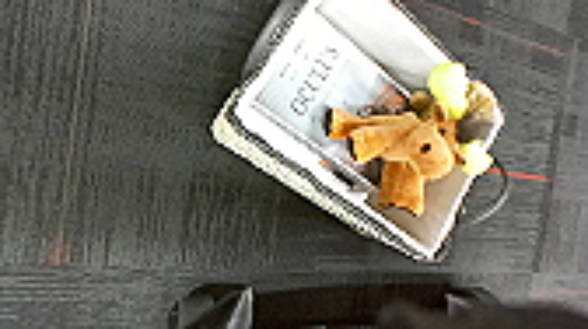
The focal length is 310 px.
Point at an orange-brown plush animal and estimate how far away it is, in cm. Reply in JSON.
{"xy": [411, 141], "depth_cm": 38.9}
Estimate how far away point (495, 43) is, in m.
0.748
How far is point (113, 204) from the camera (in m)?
0.490
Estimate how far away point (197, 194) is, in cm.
53.2
